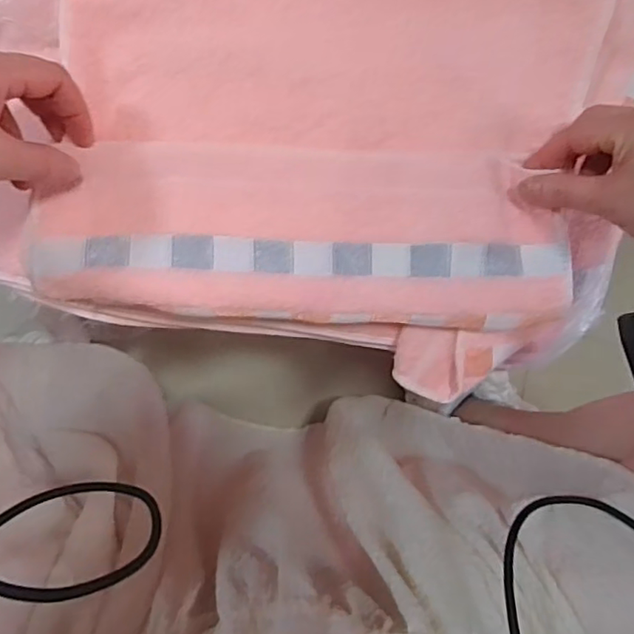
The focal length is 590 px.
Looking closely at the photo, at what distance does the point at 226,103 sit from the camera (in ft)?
1.170

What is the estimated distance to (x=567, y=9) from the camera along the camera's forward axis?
37.9cm

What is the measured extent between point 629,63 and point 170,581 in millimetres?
455

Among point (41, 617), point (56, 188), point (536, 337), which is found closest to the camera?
point (41, 617)

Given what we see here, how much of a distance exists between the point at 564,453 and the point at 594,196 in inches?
8.25

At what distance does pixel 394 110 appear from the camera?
0.378 metres

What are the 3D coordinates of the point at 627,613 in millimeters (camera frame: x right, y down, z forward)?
(176, 167, 347)

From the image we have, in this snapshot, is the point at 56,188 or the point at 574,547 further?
the point at 574,547

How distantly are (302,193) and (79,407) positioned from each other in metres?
0.254

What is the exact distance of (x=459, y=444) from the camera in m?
0.599

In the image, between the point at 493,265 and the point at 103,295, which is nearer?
the point at 103,295

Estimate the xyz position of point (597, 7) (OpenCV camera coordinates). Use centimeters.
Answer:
(17.9, -19.9, 38.1)

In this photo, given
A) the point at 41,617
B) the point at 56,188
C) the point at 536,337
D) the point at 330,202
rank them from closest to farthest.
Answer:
the point at 41,617 → the point at 56,188 → the point at 330,202 → the point at 536,337

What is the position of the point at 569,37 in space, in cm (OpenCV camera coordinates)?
(16.3, -18.2, 38.5)

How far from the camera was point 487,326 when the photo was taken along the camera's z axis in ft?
1.281

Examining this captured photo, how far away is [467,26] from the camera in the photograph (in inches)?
14.64

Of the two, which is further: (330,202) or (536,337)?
(536,337)

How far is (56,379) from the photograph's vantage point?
1.479 feet

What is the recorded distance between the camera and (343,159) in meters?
0.373

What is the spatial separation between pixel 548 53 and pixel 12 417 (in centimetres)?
41.9

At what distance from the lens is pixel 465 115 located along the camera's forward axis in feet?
1.250

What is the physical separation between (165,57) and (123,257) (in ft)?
0.400
